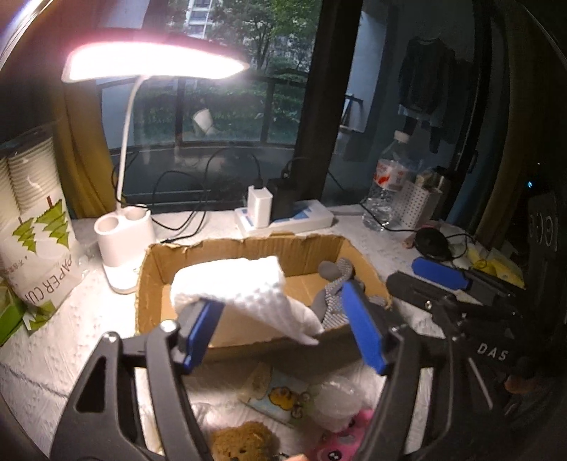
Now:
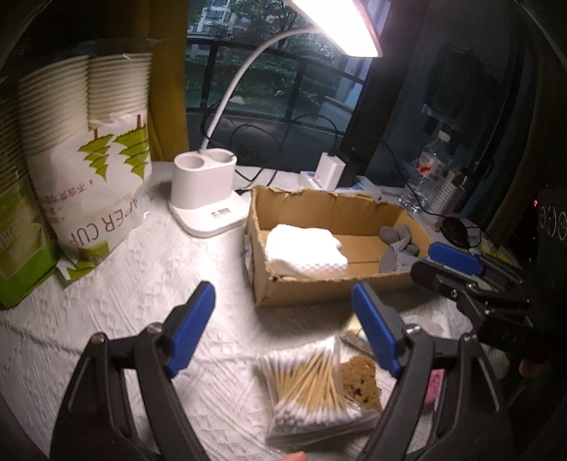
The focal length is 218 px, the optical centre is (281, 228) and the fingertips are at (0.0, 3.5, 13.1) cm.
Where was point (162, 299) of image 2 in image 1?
[89, 350]
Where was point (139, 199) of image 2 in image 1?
[74, 261]
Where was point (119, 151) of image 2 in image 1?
[43, 229]
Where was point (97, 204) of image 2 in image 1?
[35, 273]
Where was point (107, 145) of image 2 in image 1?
[31, 226]
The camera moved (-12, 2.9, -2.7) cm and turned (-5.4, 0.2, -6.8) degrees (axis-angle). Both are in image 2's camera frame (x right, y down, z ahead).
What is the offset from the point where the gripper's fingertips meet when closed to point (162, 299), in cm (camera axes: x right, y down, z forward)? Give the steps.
Match in image 1: (89, 350)
Lens distortion: too large to triangulate
Depth by eye: about 18.1 cm
Right of the camera: about -11.6 cm
Down from the camera: about 6.9 cm
From the fingertips = (right, down, depth) - fingertips = (-11.6, 6.9, 18.1) - (0.0, 3.5, 13.1) = (-11.6, 3.4, 5.0) cm
Between the fingers? no
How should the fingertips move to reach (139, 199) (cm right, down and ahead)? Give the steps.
Match in image 1: (74, 261)
Lens distortion: too large to triangulate
Depth by eye: about 21.5 cm
Right of the camera: about -16.8 cm
Down from the camera: about -3.5 cm
From the fingertips = (right, down, depth) - fingertips = (-16.8, -3.5, 21.5) - (0.0, 3.5, 13.1) = (-16.8, -7.0, 8.4) cm
Between the fingers? no
